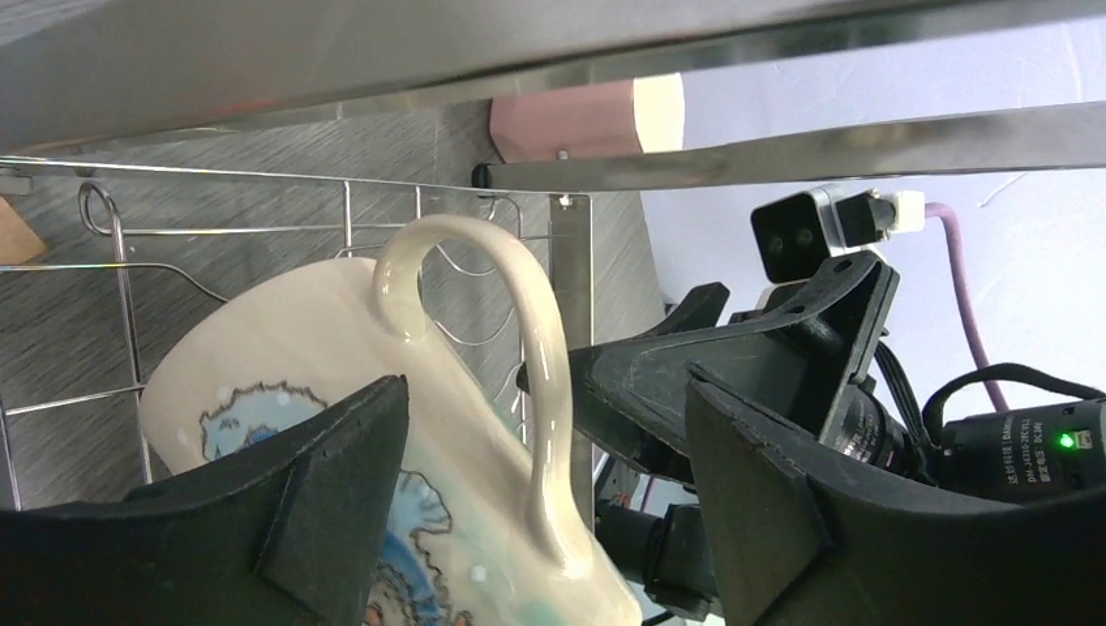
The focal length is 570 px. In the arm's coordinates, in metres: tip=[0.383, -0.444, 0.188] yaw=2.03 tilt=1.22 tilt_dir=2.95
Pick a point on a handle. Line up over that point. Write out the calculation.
Handle: at (554, 521)
Going straight down, the gripper lands at: (211, 352)
Offset right in the image ~ -0.006 m, after correcting for the viewing angle (in raw pixels, the point is right of the landing spot)
Offset up in the image ~ -0.034 m
Image right, in the arm's axes = (cos(yaw), sin(yaw)) = (cos(2.03), sin(2.03)) = (-0.443, 0.896)
Image up, in the arm's axes = (-sin(yaw), cos(yaw)) = (-0.896, -0.443)
Move = offset right * image right + offset up * image up = -0.006 * (-0.443, 0.896) + (-0.034) * (-0.896, -0.443) = (0.033, 0.010) m
New position = tip + move = (0.383, -0.444) + (0.033, 0.010) = (0.416, -0.434) m
Length of the move = sqrt(0.033**2 + 0.010**2) = 0.034 m
Lined up to begin with (within 0.02 m)? 0.034 >= 0.02, so no
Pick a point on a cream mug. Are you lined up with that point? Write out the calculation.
Cream mug: at (517, 524)
Going straight down, the gripper lands at: (211, 352)
Offset right in the image ~ -0.009 m, after correcting for the viewing angle (in raw pixels, the point is right of the landing spot)
Offset up in the image ~ -0.036 m
Image right, in the arm's axes = (cos(yaw), sin(yaw)) = (cos(2.03), sin(2.03)) = (-0.443, 0.896)
Image up, in the arm's axes = (-sin(yaw), cos(yaw)) = (-0.896, -0.443)
Move = offset right * image right + offset up * image up = -0.009 * (-0.443, 0.896) + (-0.036) * (-0.896, -0.443) = (0.036, 0.008) m
New position = tip + move = (0.383, -0.444) + (0.036, 0.008) = (0.419, -0.436) m
Length of the move = sqrt(0.036**2 + 0.008**2) = 0.037 m
Lined up (within 0.02 m)? 0.037 >= 0.02, so no
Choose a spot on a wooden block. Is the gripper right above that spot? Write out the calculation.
Wooden block: at (21, 244)
Going straight down, the gripper lands at: (211, 352)
Offset right in the image ~ -0.061 m
Offset up in the image ~ 0.039 m
Image right, in the arm's axes = (cos(yaw), sin(yaw)) = (cos(2.03), sin(2.03)) = (-0.443, 0.896)
Image up, in the arm's axes = (-sin(yaw), cos(yaw)) = (-0.896, -0.443)
Move = offset right * image right + offset up * image up = -0.061 * (-0.443, 0.896) + 0.039 * (-0.896, -0.443) = (-0.008, -0.072) m
New position = tip + move = (0.383, -0.444) + (-0.008, -0.072) = (0.375, -0.516) m
Length of the move = sqrt((-0.008)**2 + (-0.072)**2) = 0.072 m
Lined up (within 0.02 m)? 0.072 >= 0.02, so no
